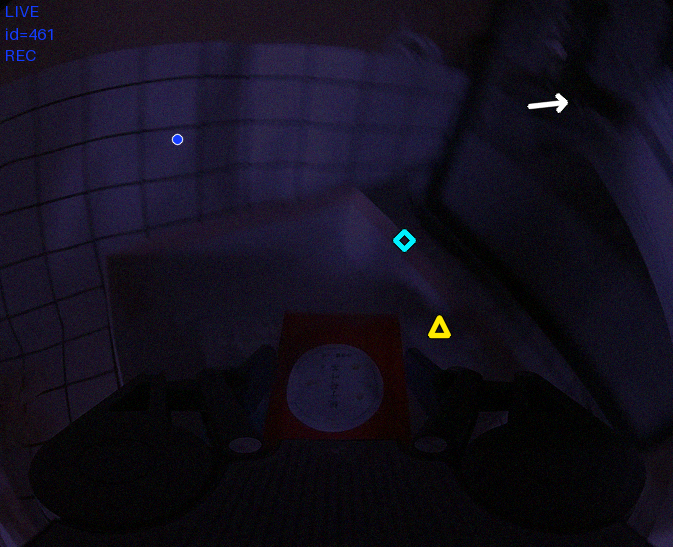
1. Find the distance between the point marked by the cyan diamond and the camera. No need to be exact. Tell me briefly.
About 21 cm.
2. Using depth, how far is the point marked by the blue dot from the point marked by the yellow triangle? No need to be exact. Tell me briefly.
Looks like 23 cm.
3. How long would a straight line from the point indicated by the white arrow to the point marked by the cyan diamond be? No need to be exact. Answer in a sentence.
They're about 17 cm apart.
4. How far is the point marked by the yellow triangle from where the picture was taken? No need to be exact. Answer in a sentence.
I'd say 21 cm.
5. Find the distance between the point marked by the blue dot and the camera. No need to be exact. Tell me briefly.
Maybe 19 cm.
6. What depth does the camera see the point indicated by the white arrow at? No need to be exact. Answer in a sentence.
The point indicated by the white arrow sits about 16 cm away.
